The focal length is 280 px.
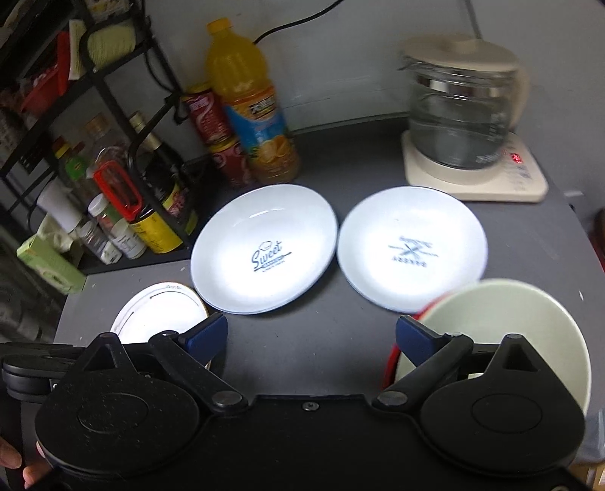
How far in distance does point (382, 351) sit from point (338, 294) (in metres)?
0.088

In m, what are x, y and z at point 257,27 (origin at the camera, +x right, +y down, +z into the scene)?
(-0.081, -0.341, 0.329)

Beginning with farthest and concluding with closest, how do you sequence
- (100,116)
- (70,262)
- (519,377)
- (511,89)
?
(70,262), (100,116), (511,89), (519,377)

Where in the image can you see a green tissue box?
(49, 264)

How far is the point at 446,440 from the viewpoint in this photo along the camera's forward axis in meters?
0.039

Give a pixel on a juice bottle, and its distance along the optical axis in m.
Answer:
[250,102], 0.349 m

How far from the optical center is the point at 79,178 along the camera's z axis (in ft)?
1.203

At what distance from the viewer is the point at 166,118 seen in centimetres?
41.9

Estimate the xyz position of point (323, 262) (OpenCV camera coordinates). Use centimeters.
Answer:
(1.5, 1.8, 32.2)

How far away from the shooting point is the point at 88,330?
40.5 cm

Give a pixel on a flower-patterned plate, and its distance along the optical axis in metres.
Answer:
(159,313), 0.366 metres

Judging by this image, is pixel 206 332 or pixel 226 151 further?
pixel 226 151

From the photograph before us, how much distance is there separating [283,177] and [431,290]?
300mm

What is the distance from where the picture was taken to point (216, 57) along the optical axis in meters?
0.302

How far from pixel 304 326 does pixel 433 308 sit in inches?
6.74

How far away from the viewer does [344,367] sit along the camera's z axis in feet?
0.911

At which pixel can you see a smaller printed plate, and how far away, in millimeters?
(412, 249), 334 millimeters

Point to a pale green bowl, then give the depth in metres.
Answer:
(503,328), 0.191 metres

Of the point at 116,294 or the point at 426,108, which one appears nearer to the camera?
the point at 426,108

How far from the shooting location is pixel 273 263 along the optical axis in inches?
14.86

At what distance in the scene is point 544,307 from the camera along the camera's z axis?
16.2cm

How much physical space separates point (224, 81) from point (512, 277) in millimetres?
455
